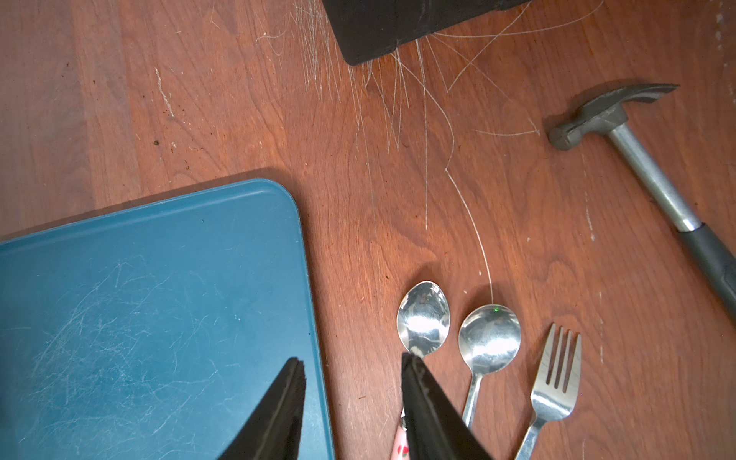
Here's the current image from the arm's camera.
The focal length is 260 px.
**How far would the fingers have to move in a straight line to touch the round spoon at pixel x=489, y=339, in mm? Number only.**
113

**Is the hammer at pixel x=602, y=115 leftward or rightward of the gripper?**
right

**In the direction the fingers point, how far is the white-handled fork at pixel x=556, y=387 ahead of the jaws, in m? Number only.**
0.041

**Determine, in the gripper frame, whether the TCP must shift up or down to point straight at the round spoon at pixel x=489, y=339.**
down

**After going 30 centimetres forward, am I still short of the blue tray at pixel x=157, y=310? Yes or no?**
No.

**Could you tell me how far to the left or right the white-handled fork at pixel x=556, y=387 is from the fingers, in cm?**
right: 12.5

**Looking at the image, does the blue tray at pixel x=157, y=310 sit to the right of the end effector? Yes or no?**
No.

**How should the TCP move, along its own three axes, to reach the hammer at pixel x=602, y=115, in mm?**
right: 155; up: 73; forward: 114

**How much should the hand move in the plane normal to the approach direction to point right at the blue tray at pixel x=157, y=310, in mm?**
left: 176; down: 76

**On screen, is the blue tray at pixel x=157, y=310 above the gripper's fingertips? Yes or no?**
Yes.

